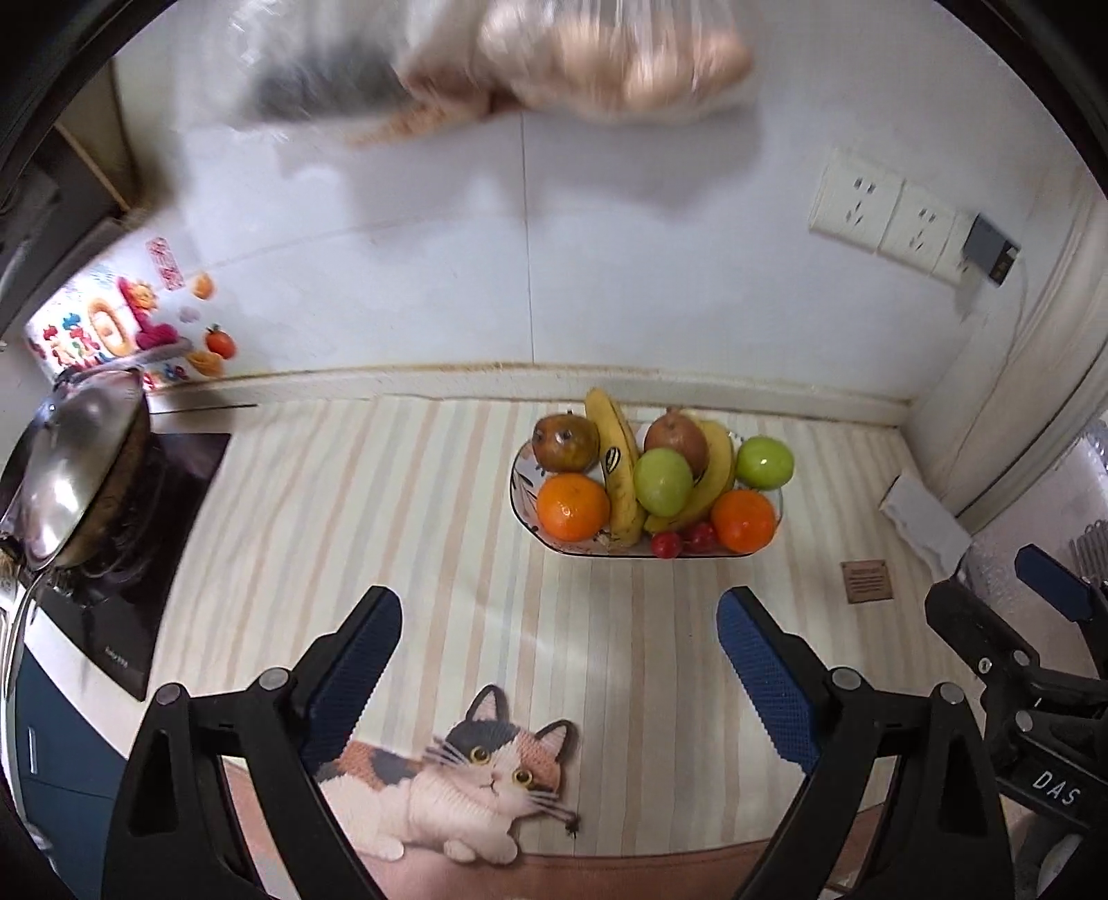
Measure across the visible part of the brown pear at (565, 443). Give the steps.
True span ≈ 6.6 cm
Edges: (530, 443), (600, 443)
Span in pixels = 600 − 530 = 70 px
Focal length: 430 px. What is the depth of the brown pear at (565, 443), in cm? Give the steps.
Distance from the camera = focal length × true span / span in pixels = 430 × 6.6 / 70 = 40.5 cm
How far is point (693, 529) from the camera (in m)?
0.36
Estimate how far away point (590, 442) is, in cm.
39.6
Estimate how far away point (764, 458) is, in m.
0.38
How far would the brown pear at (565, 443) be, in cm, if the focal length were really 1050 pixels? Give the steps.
Distance from the camera = focal length × true span / span in pixels = 1050 × 6.6 / 70 = 99.0 cm
